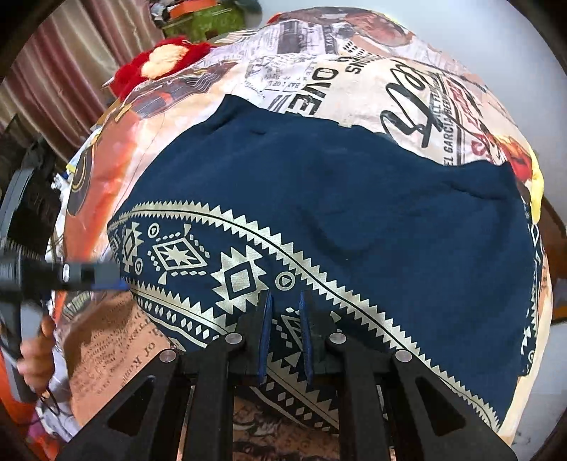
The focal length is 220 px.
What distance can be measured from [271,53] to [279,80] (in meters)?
0.18

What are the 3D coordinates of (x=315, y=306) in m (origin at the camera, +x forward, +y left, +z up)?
(0.099, -0.014, -0.033)

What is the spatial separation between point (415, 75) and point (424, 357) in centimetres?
37.0

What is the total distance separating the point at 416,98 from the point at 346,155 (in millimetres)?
177

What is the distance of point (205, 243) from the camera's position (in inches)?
5.30

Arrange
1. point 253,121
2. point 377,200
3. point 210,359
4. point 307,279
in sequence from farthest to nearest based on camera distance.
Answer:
point 253,121 → point 377,200 → point 307,279 → point 210,359

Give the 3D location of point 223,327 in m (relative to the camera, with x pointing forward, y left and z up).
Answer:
(0.111, 0.035, -0.050)

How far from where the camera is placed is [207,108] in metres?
0.31

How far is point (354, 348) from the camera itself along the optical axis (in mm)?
70

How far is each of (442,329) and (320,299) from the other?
3.05 inches

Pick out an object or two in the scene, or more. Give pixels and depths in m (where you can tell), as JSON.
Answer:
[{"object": "red plush toy", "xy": [159, 64]}, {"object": "printed bedspread", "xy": [389, 95], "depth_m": 0.216}, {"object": "navy blue garment", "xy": [337, 198], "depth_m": 0.147}, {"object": "green box", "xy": [209, 21]}]

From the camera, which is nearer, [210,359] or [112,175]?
[210,359]

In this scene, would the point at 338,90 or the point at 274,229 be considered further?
the point at 338,90

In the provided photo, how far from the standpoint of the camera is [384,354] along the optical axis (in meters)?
0.07

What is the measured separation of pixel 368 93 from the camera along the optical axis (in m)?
0.23

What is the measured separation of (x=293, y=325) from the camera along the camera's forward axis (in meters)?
0.11

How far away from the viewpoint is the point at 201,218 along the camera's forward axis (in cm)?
14.2

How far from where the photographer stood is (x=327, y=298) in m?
0.11
